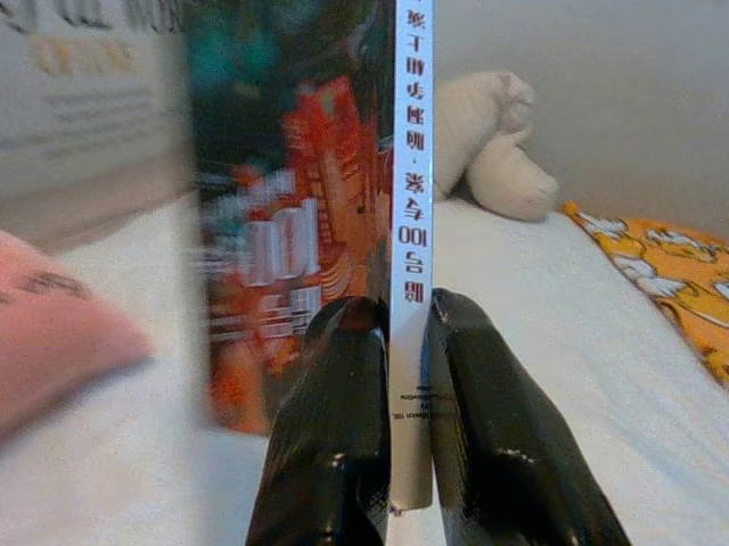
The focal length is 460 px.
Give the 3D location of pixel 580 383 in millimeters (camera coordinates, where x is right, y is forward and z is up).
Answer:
(226, 474, -119)

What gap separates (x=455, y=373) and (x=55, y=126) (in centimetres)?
60.9

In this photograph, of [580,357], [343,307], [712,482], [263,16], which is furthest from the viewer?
[580,357]

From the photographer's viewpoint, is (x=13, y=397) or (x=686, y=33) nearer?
(x=13, y=397)

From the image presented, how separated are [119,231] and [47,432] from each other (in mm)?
334

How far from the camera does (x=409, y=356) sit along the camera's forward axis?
0.278 feet

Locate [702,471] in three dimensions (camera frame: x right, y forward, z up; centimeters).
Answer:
(28.8, 38.8, -17.2)

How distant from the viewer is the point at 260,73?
15.6 centimetres

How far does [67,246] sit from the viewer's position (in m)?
0.505

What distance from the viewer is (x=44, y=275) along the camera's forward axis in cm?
29.4

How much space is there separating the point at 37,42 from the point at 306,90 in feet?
1.684

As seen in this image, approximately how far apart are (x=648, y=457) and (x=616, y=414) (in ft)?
0.171

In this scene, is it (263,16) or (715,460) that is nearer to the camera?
(263,16)

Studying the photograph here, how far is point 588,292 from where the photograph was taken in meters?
0.689

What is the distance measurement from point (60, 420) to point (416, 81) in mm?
319

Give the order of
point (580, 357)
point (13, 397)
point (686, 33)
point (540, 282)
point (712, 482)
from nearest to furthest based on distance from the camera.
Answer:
point (13, 397) < point (712, 482) < point (580, 357) < point (540, 282) < point (686, 33)

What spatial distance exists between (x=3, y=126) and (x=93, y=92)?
0.134 m

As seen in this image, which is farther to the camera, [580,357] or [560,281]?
[560,281]

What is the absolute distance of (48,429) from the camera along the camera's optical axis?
0.939 ft

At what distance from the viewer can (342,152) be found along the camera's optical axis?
5.73 inches

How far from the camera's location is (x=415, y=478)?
3.25 inches

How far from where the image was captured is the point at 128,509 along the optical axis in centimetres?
25.6

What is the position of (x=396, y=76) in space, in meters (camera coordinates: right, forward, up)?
(0.007, 0.090, 0.038)
